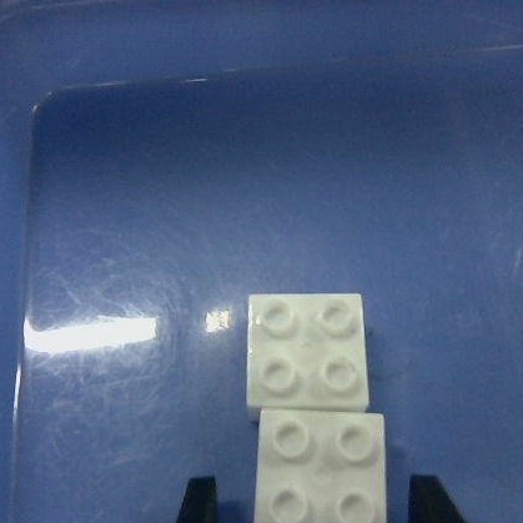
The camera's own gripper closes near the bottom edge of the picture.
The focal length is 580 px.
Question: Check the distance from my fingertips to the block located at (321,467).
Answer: 0.020 m away.

